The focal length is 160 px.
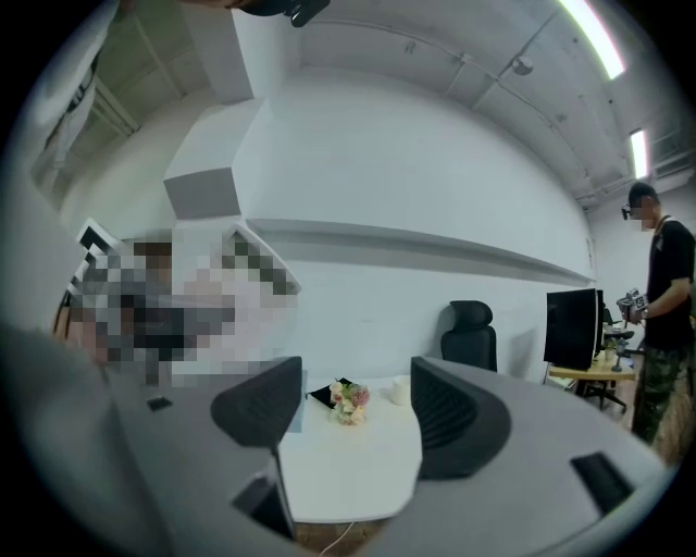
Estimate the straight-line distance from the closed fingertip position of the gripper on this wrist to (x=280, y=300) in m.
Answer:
0.12

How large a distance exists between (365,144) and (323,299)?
87.3 centimetres

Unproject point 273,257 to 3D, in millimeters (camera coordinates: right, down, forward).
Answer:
(-92, -21, 176)

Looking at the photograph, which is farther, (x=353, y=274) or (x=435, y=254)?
(x=435, y=254)

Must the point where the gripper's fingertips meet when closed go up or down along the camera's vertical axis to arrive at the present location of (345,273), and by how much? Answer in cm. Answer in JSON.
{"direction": "up", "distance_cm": 6.1}

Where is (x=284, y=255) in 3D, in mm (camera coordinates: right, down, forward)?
(-353, -103, 796)

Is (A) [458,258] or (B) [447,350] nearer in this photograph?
(B) [447,350]

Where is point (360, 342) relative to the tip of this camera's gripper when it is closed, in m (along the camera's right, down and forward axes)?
(0.043, 0.290, 0.695)

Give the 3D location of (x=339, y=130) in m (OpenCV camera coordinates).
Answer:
(-0.078, -0.823, 0.746)

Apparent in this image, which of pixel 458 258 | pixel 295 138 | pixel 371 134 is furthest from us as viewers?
pixel 458 258

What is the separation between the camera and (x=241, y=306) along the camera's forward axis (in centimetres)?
16.4

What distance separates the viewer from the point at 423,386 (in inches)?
3.37

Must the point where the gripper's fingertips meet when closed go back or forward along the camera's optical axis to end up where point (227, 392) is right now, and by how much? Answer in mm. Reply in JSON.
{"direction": "back", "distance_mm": 63}

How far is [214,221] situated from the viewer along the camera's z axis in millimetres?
580

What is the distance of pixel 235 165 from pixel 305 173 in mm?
310

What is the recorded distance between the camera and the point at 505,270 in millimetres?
1027

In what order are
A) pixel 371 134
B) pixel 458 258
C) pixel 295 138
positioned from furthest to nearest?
pixel 458 258 > pixel 371 134 > pixel 295 138

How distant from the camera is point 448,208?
0.79m

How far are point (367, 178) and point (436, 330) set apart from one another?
0.91m

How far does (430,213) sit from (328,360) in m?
0.90

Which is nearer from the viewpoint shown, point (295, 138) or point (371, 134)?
point (295, 138)

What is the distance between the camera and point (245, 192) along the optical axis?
59.3 cm

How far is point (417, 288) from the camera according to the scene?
884 millimetres

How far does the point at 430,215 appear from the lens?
759 mm

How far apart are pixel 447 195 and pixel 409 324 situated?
0.76 meters

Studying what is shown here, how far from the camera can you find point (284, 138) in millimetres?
687

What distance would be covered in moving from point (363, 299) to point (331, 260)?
0.26m
